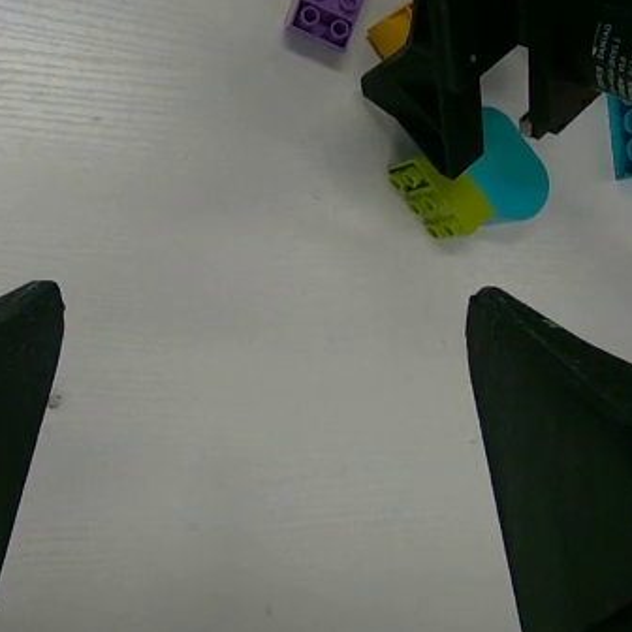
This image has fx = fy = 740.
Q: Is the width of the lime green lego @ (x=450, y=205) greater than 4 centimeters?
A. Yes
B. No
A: B.
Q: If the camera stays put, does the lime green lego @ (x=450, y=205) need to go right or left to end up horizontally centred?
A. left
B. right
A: A.
